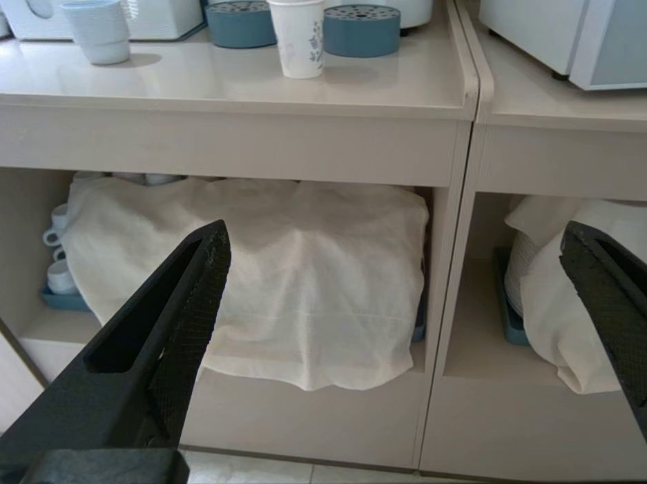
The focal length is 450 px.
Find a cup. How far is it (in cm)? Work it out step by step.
Location: (105, 29)
Edge pixels: (73, 37), (126, 24)
Size in the image = sqrt((126 - 73)^2 + (37 - 24)^2) = 55 px
True size: about 7.1 cm
Depth = focal length * true size / size in the image = 450 * 7.1 / 55 = 58.1 cm
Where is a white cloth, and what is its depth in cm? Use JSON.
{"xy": [317, 314], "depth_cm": 80.6}
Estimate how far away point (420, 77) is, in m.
0.58
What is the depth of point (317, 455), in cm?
103.6
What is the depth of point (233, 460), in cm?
107.8
